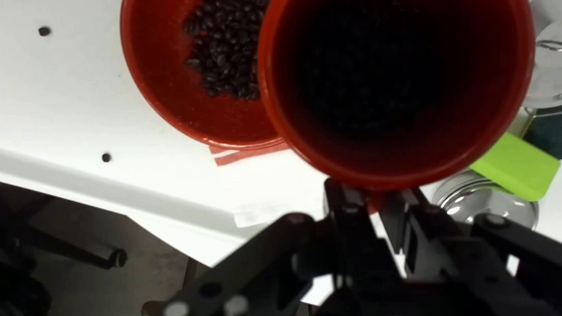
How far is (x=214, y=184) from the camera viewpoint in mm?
407

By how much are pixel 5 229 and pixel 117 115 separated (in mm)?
1147

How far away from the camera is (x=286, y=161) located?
37.9 cm

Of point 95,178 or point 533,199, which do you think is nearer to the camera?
point 533,199

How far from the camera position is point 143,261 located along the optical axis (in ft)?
5.032

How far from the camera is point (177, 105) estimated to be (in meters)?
0.309

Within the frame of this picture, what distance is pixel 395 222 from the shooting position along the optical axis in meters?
0.146

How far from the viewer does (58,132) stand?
15.53 inches

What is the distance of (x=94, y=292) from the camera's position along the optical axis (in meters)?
1.649

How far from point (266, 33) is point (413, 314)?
0.092 m

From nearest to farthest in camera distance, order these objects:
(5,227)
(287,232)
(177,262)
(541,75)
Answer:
(287,232) < (541,75) < (5,227) < (177,262)

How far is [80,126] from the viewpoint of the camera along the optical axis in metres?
0.388

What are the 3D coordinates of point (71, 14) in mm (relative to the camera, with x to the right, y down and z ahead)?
(-183, -126, 332)

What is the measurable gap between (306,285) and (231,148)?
0.205 meters

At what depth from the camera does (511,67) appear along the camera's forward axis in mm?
122

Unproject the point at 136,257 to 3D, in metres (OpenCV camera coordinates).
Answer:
(-0.578, 0.400, 1.524)

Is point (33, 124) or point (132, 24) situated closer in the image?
point (132, 24)

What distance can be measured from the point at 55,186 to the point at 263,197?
0.221 meters

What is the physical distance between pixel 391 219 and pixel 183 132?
206 mm

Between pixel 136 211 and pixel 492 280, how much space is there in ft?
1.255

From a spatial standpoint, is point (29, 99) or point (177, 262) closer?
point (29, 99)

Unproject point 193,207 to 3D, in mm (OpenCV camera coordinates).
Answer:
(-98, 56, 421)

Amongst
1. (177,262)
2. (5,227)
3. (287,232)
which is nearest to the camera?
(287,232)
